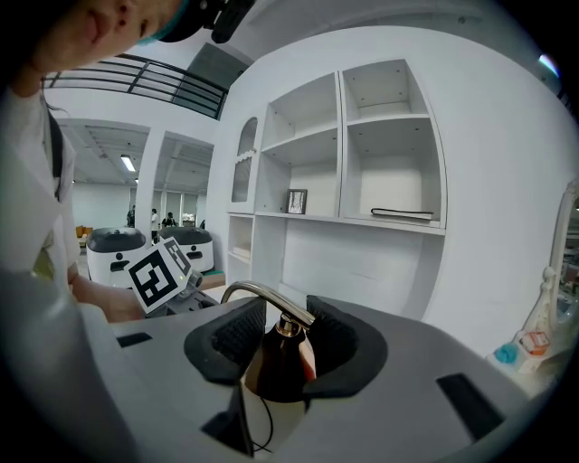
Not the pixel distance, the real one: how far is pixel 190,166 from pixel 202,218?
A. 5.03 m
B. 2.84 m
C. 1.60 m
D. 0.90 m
B
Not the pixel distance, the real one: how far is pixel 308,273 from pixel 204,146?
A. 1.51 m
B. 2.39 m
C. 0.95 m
B
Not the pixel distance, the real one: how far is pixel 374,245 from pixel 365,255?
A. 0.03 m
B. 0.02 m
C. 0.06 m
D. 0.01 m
C
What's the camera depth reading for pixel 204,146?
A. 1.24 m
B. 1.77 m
B
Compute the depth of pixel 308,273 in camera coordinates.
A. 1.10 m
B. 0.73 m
B
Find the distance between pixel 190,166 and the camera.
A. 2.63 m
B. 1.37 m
A
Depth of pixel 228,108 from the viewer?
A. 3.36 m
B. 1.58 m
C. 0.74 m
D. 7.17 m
B
